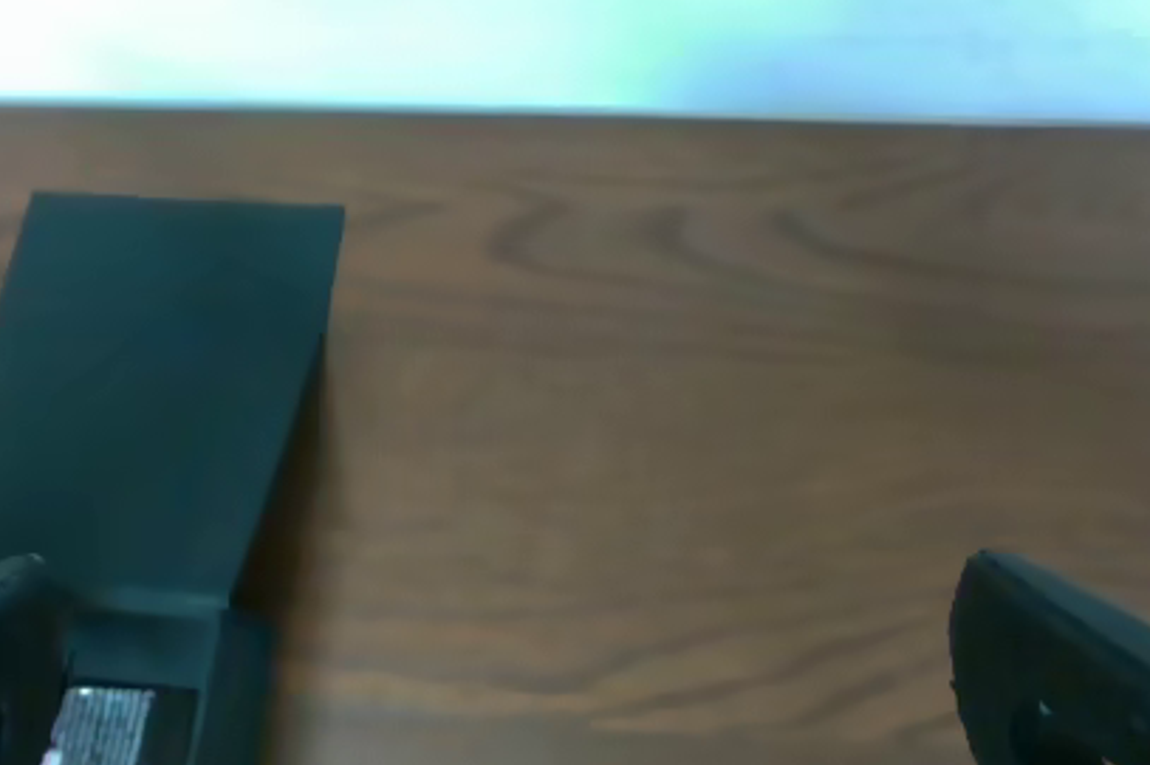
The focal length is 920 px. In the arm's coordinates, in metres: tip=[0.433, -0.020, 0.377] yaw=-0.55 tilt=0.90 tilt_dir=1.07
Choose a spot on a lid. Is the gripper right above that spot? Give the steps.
Lid: pixel (91, 438)
Where the gripper would land: (538, 725)
Offset right in the picture ≈ -0.223 m
Offset up in the picture ≈ 0.127 m
Picture right, in the arm's axes = (cos(yaw), sin(yaw)) = (cos(-0.55), sin(-0.55)) = (0.853, -0.523)
Picture up, in the arm's axes = (-sin(yaw), cos(yaw)) = (0.523, 0.853)
Move = offset right × picture right + offset up × picture up = -0.223 × (0.853, -0.523) + 0.127 × (0.523, 0.853) = (-0.124, 0.225) m
Target = tip + move = (0.433, -0.020) + (-0.124, 0.225) = (0.309, 0.205) m
Length of the move = √((-0.124)² + 0.225²) = 0.257 m
Lined up (within 0.02 m)? 0.257 ≥ 0.02, so no
